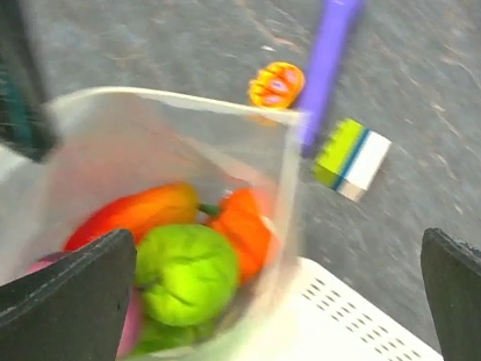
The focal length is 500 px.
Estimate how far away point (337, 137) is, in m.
0.49
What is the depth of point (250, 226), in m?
0.37
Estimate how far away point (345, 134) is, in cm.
49.6
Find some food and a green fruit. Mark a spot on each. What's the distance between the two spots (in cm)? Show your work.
Food: pixel (164, 204), depth ≈ 35.9 cm
Green fruit: pixel (185, 257), depth ≈ 31.2 cm
Gap across the image ≈ 3.9 cm
Depth gap = 35.9 − 31.2 = 4.7 cm
Straight-line distance = √(gap across the image² + depth gap²) = √(3.9² + 4.7²) = 6.1 cm
